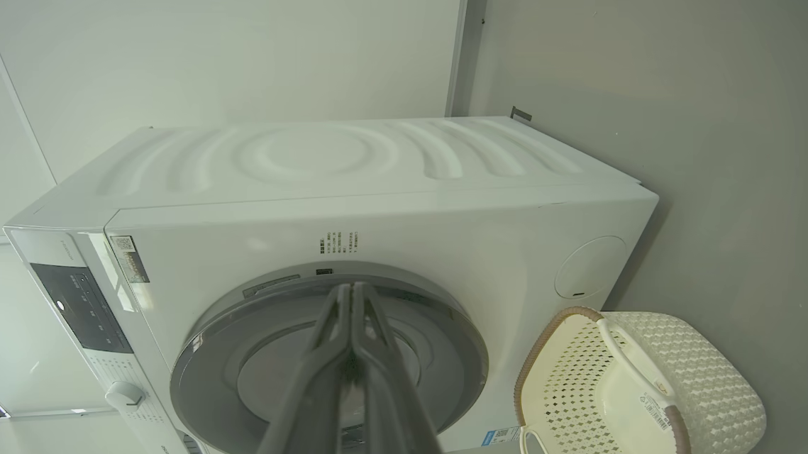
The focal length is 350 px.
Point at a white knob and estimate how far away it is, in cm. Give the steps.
Position in the image: (125, 394)
Edge pixels: (108, 389), (139, 404)
Size in the image = sqrt((139 - 108)^2 + (404 - 389)^2) = 34 px
Actual size ≈ 4.0 cm
Depth = focal length * actual size / size in the image = 350 * 4.0 / 34 = 41.2 cm
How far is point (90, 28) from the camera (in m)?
0.661
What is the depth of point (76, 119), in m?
0.731
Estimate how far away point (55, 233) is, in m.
0.319
